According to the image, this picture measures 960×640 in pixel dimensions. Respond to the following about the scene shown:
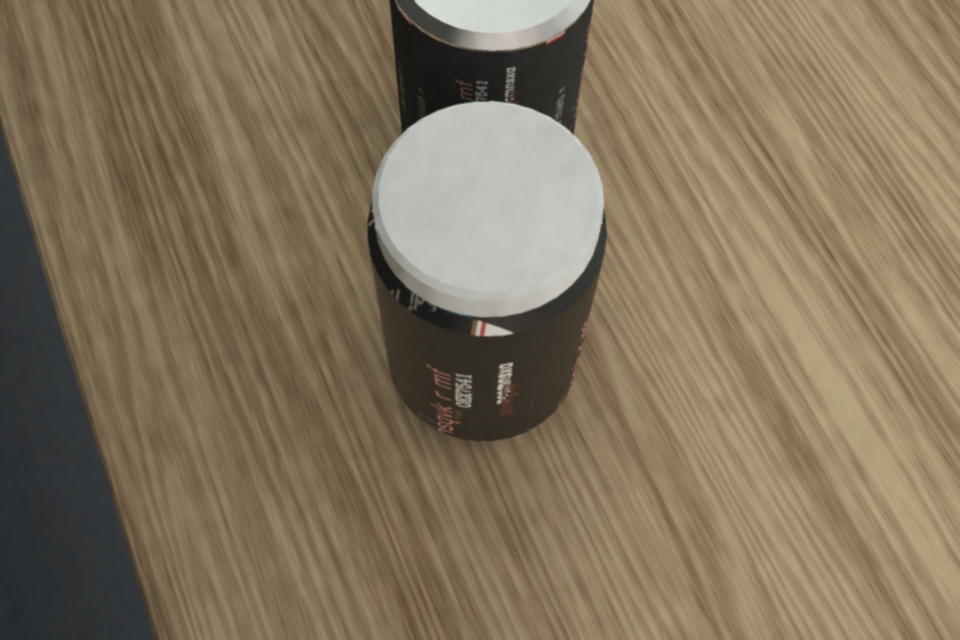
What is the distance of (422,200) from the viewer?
0.328m

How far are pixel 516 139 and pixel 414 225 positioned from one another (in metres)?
0.043

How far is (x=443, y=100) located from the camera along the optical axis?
1.331ft

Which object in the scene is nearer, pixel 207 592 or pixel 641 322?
pixel 207 592

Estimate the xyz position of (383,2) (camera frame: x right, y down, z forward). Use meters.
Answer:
(-0.045, -0.148, 0.516)

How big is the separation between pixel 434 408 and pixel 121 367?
131mm

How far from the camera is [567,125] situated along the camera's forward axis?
1.450 ft

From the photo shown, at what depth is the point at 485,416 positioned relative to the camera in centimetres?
39.5

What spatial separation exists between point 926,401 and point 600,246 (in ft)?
0.573

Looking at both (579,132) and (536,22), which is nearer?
(536,22)

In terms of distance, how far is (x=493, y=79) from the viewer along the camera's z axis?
387 millimetres

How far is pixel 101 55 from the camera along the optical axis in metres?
0.502

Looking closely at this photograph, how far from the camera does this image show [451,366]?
0.357 meters

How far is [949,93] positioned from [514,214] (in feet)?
0.897

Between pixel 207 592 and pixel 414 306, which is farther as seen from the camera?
pixel 207 592

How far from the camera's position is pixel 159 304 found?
44.9 cm

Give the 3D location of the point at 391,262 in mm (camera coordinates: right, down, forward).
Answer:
(-26, -17, 328)
